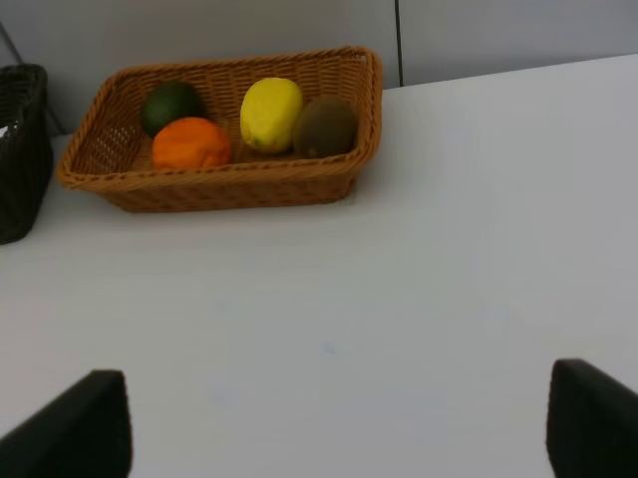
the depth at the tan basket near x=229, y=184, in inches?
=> 19.6 inches
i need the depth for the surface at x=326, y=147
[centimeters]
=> 53.7 centimeters
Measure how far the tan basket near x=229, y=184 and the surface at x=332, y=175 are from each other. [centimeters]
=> 8.5 centimeters
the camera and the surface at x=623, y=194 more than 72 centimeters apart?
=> nope
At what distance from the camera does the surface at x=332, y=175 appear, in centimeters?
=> 48.8 centimeters
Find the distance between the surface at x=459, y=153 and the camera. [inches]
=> 22.5 inches
